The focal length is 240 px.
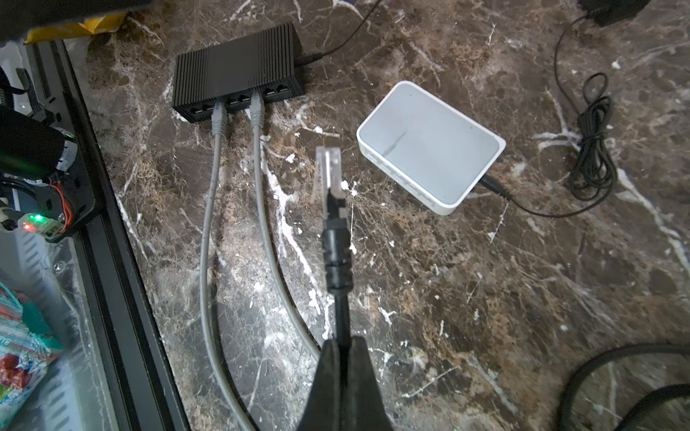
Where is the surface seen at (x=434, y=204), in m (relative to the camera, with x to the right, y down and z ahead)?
(0.071, -0.006, 0.192)

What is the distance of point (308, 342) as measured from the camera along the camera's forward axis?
19.5 cm

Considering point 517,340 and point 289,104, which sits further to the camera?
point 289,104

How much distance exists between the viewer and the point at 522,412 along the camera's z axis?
0.163 meters

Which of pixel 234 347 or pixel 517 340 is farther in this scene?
pixel 234 347

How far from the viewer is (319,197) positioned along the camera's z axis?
0.750ft

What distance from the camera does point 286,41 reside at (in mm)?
247

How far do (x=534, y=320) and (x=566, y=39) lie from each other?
236 mm

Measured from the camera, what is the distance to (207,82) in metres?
0.256

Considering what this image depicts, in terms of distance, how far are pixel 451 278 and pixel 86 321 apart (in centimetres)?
34.8

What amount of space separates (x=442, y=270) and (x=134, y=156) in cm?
35.7

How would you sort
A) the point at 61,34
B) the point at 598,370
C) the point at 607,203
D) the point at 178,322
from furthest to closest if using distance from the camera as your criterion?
1. the point at 61,34
2. the point at 178,322
3. the point at 607,203
4. the point at 598,370

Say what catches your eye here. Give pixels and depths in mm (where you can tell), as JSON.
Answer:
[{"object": "black cable", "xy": [341, 309]}, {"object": "smooth white boxy switch", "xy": [428, 146], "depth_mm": 197}]

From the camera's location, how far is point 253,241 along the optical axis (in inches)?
9.11

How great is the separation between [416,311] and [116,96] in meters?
0.437

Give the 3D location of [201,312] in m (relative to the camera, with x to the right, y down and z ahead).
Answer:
(-0.128, 0.083, 0.215)

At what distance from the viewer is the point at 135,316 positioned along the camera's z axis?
23.6cm

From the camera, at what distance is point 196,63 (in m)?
0.264
